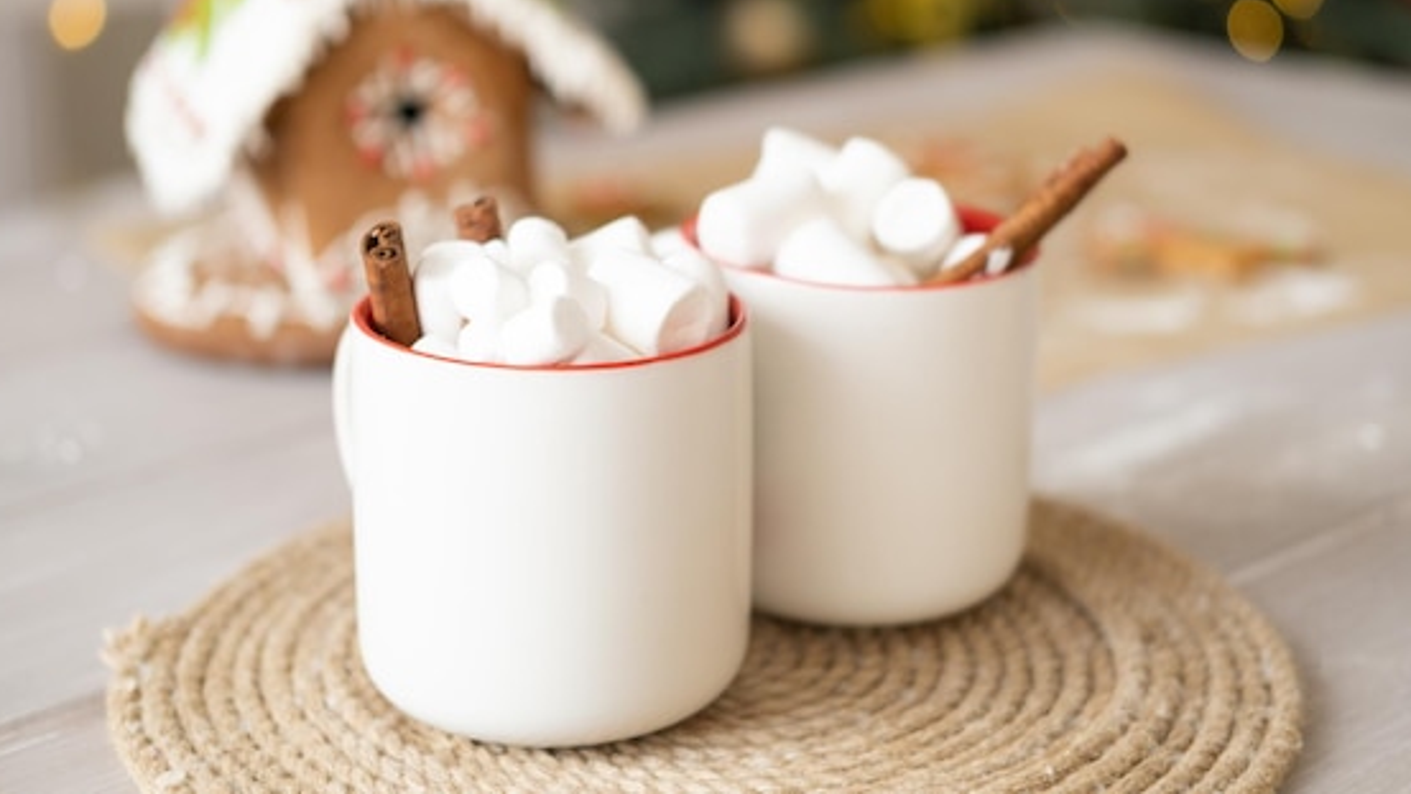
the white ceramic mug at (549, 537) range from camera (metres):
0.68
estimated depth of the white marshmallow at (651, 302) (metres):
0.69
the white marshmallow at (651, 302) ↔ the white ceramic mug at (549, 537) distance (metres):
0.05
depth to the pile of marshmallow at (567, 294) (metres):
0.68
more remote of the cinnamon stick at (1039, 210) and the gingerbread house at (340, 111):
gingerbread house
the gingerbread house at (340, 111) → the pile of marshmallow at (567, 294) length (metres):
0.33
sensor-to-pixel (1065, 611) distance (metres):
0.79
